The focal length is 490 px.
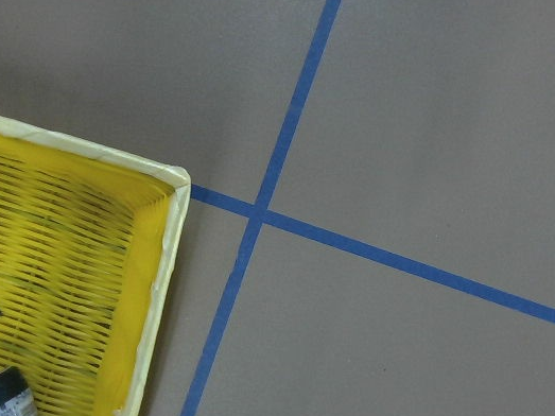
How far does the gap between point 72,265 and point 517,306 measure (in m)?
0.324

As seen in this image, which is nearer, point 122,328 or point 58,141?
point 58,141

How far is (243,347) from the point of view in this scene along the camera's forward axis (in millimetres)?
352

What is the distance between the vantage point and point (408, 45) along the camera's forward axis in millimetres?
360

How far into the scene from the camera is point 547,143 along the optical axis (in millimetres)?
367

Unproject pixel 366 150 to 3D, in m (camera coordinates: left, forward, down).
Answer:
(-0.065, 0.359, -0.042)

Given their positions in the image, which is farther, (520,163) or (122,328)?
(520,163)

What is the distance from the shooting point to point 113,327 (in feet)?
1.076

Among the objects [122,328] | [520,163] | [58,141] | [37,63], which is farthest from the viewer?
[520,163]

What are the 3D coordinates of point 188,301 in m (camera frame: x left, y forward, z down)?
(0.064, 0.350, 0.068)

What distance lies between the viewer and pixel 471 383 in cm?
36.5

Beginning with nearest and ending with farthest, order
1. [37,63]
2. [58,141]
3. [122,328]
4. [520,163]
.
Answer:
[58,141]
[122,328]
[37,63]
[520,163]

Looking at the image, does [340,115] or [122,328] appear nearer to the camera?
[122,328]

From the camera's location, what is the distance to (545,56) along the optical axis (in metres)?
0.367

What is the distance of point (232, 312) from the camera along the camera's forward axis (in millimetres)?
352

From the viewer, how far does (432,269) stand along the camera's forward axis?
0.362m

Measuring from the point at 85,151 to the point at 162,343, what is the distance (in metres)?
0.152

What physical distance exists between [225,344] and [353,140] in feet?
0.573

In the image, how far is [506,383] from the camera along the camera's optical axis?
1.203ft

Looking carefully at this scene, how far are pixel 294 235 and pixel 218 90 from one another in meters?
0.117

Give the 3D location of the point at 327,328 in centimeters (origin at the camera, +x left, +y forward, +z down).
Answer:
(-3.7, 35.7, 8.9)

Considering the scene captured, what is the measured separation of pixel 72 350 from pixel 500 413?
12.48 inches

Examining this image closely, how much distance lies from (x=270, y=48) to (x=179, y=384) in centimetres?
25.0
